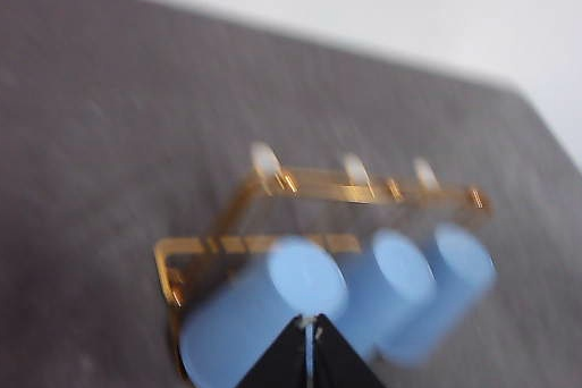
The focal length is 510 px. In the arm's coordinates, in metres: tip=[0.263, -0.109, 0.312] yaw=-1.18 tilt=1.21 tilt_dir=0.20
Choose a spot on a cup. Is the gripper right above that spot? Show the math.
Cup: at (294, 281)
Going straight down, the gripper lands: below the image
Error right in the image ~ 0.051 m
Error up in the image ~ 0.124 m
Image right, in the arm's axes = (cos(yaw), sin(yaw)) = (cos(-1.18), sin(-1.18)) = (0.381, -0.925)
Image up, in the arm's axes = (-sin(yaw), cos(yaw)) = (0.925, 0.381)
Move = error right * image right + error up * image up = 0.051 * (0.381, -0.925) + 0.124 * (0.925, 0.381) = (0.134, 0.000) m
Goal = tip + move = (0.263, -0.109) + (0.134, 0.000) = (0.397, -0.109) m
Length of the move = sqrt(0.134**2 + 0.000**2) = 0.134 m
Lined up (within 0.02 m)? 0.134 >= 0.02, so no
